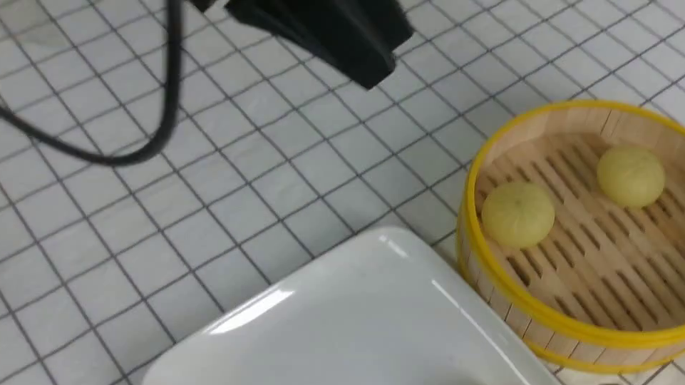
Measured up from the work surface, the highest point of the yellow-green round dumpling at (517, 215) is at 6 cm.
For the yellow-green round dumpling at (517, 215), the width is 6 cm.
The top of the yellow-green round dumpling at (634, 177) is 6 cm above the work surface.
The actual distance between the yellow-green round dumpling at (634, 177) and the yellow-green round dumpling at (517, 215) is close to 11 cm.
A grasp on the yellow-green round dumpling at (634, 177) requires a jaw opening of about 5 cm.
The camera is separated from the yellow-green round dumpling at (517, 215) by 49 cm.
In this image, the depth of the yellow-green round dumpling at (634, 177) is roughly 52 cm.
